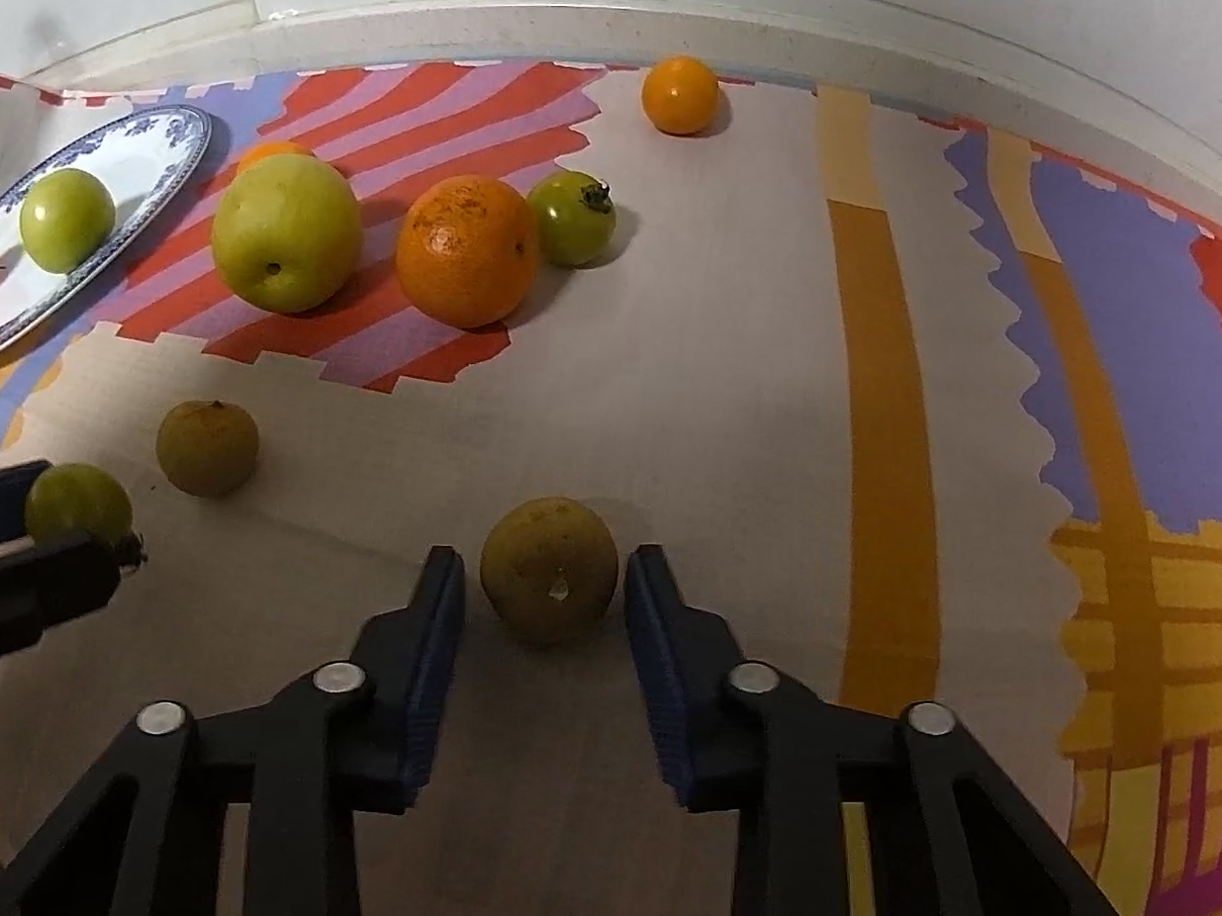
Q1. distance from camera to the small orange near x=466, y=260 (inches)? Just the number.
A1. 6

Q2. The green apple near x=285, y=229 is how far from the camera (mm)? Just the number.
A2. 157

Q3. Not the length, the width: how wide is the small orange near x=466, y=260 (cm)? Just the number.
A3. 4

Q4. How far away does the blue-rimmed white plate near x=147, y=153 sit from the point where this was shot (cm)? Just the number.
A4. 27

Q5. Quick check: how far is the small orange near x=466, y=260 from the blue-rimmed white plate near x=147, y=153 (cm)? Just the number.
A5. 26

